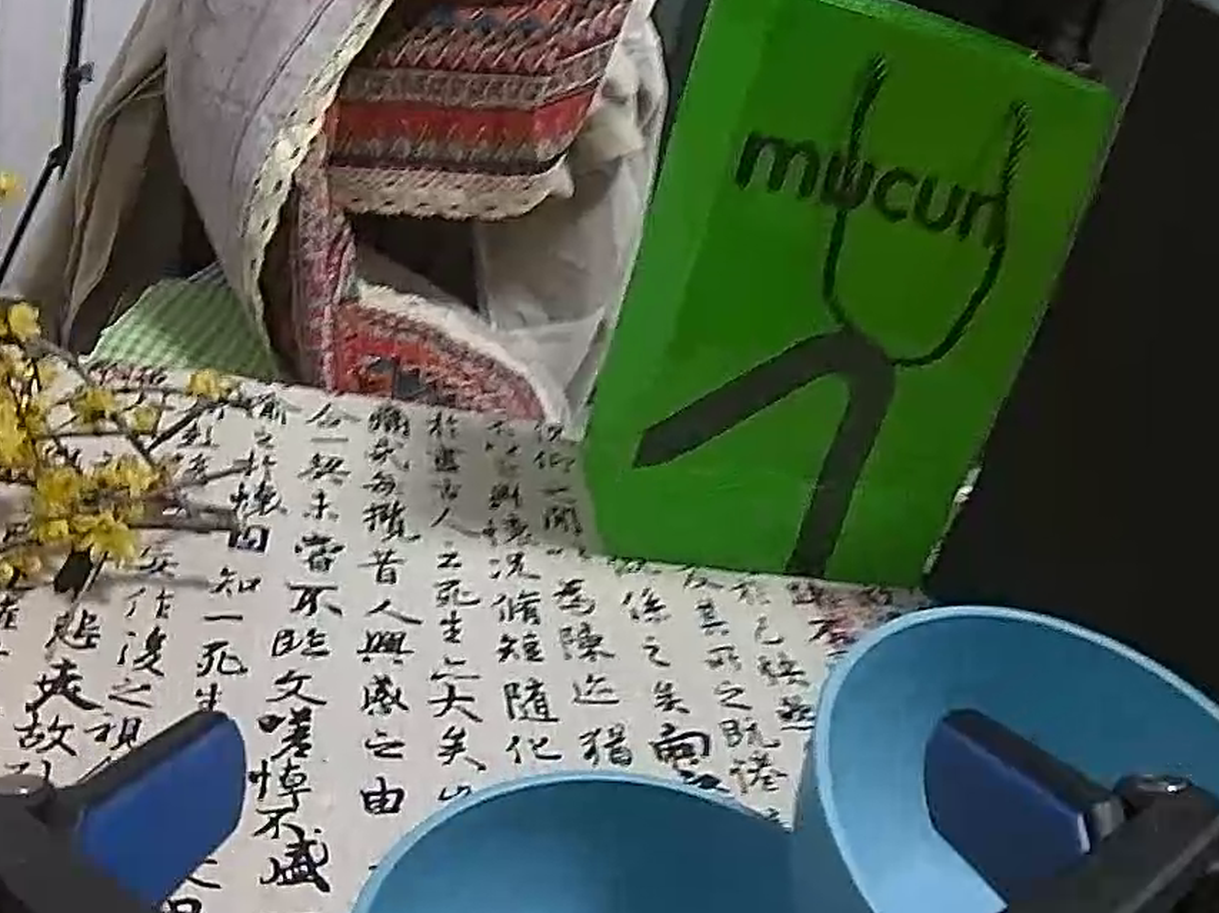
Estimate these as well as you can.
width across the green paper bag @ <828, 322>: 0.191 meters
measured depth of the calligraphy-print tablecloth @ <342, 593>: 0.450 meters
